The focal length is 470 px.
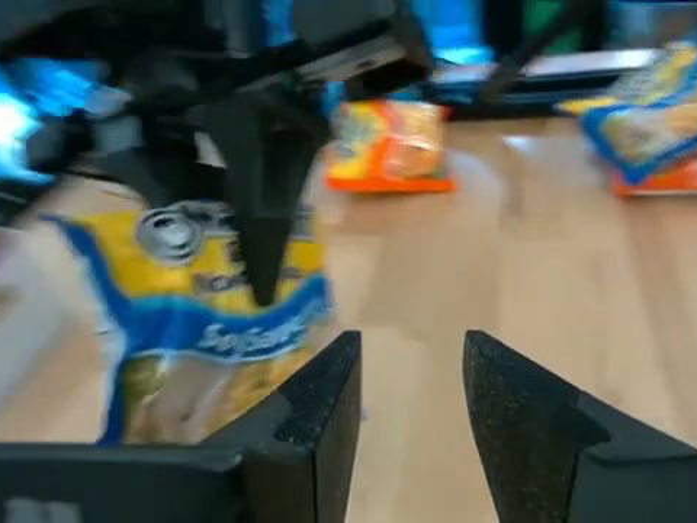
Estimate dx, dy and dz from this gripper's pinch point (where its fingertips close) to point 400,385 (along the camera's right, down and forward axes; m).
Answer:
(0.018, 0.058, 0.185)

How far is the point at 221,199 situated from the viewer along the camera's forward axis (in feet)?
0.718

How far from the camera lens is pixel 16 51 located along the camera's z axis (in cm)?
15.4

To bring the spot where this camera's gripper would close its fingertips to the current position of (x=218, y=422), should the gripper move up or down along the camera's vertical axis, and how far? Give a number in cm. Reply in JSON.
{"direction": "down", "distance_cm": 3.8}

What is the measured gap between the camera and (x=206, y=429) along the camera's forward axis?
169mm

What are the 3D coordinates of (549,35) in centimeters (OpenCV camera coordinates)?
(19.9, -22.4, 45.7)

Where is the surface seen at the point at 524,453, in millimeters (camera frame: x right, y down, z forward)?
(28, 30, 72)

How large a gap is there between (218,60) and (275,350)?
114 millimetres

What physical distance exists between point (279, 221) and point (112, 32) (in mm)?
86

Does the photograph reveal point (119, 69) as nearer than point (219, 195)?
Yes

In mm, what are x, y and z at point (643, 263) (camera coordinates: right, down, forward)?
(213, 2, 329)

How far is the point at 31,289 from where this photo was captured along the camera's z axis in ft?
1.203

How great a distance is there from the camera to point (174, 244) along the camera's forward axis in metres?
0.166

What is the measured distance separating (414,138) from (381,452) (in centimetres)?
29.6

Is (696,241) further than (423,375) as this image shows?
Yes

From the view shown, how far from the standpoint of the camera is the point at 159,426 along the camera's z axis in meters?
0.158

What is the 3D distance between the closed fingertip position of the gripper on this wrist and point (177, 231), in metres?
0.100

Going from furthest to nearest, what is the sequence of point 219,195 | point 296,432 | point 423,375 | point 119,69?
1. point 423,375
2. point 219,195
3. point 119,69
4. point 296,432

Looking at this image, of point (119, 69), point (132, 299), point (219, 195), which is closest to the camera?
point (132, 299)

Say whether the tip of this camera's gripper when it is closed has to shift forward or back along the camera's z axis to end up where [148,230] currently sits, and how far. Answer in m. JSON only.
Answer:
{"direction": "forward", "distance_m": 0.053}

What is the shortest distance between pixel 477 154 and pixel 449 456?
33.1 centimetres

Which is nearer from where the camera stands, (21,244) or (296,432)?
(296,432)

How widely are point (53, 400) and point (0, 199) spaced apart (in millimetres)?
353

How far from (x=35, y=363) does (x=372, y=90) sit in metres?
0.346

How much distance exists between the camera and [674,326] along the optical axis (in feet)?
0.938

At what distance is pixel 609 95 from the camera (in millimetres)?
408

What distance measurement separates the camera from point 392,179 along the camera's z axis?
433 millimetres
